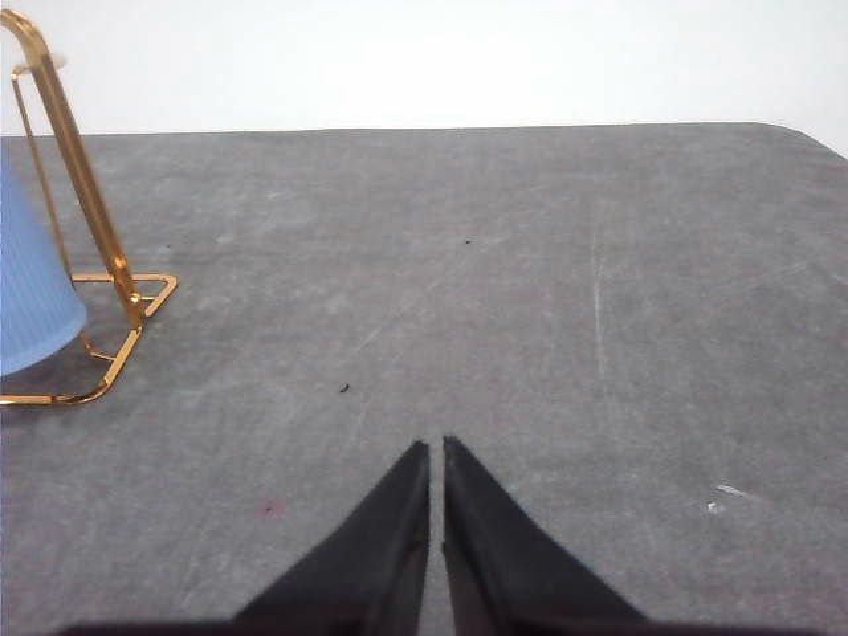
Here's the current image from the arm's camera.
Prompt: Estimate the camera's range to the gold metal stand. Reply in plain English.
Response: Its depth is about 27.1 cm.

